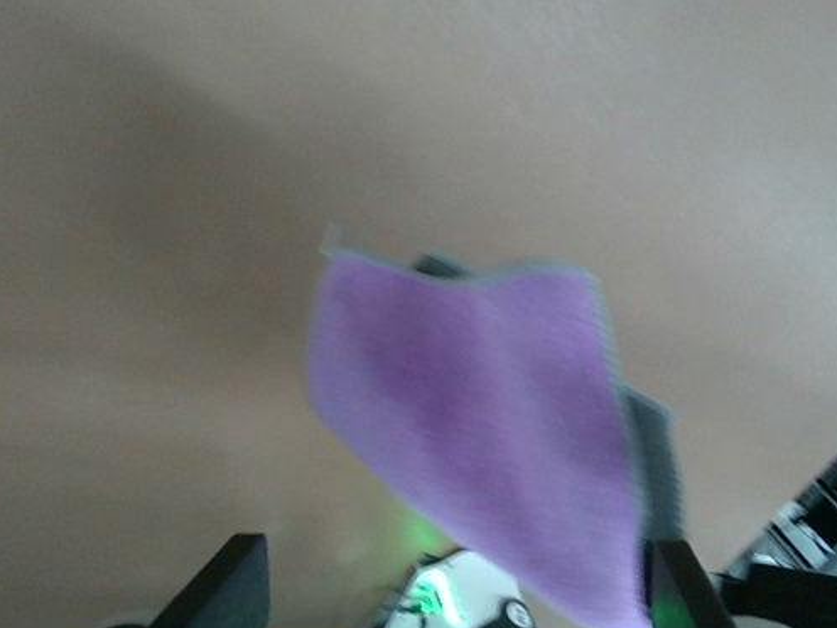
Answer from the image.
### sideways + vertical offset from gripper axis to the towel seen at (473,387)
Right by 1 millimeter, up by 40 millimeters.

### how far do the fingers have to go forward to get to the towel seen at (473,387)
44 millimeters.

